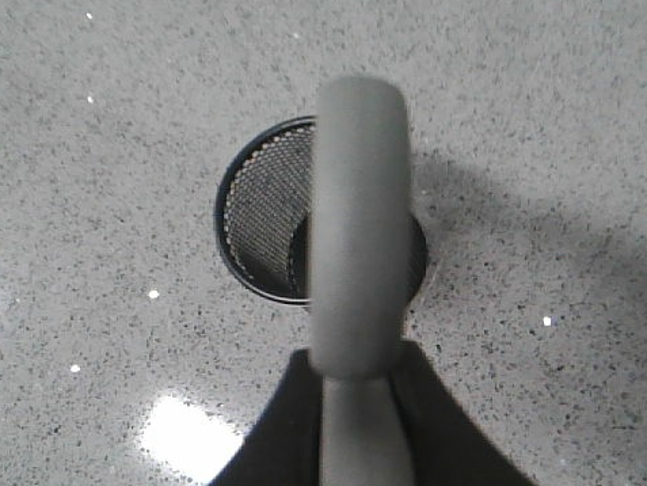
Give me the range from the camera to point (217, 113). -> Approximately 17 inches
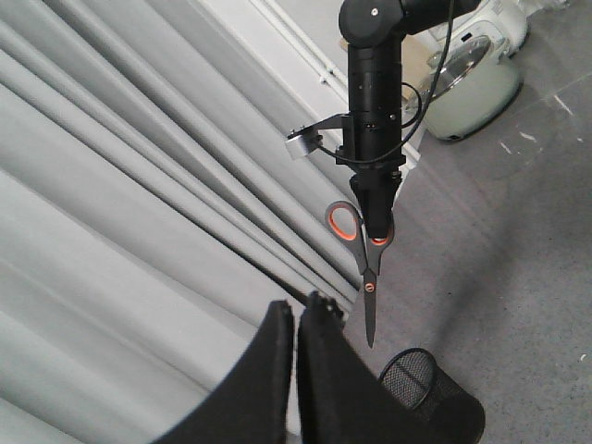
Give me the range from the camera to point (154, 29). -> Approximately 36 inches
